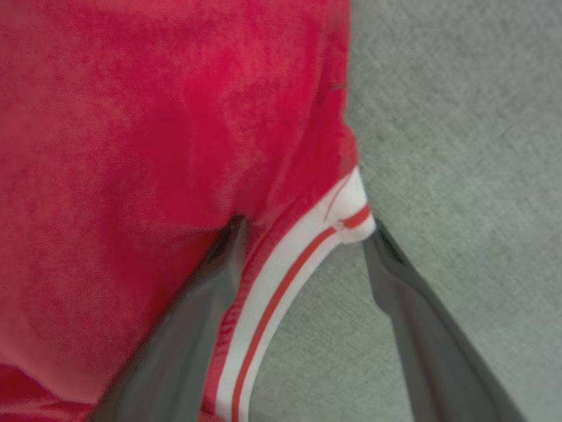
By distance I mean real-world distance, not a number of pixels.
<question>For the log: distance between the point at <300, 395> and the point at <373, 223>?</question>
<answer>Approximately 9.5 centimetres.</answer>
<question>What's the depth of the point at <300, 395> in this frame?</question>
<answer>Approximately 13.4 centimetres.</answer>
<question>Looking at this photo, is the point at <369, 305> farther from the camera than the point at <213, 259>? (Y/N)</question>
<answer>Y.</answer>
